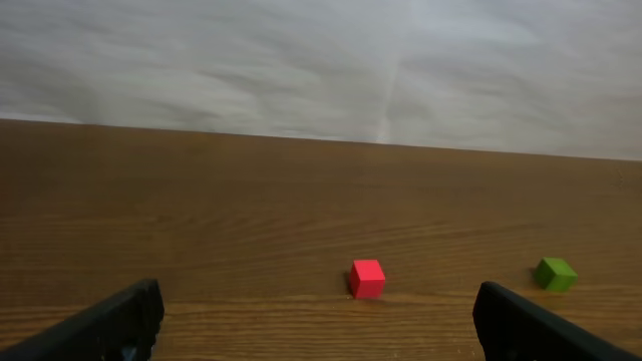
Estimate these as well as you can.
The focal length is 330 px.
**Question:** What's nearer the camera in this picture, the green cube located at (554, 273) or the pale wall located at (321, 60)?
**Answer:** The green cube

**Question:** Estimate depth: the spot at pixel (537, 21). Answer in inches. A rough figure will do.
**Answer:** 23 in

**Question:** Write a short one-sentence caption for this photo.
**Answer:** A robot gripper faces two small coloured blocks on a brown wooden tabletop.

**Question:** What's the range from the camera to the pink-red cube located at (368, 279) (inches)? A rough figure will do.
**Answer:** 12 in

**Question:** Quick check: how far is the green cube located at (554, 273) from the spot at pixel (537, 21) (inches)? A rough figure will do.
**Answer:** 19 in

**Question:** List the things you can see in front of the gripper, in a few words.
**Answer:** red cube, green cube, wooden surface, pale backdrop

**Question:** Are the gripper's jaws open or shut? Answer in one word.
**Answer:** open

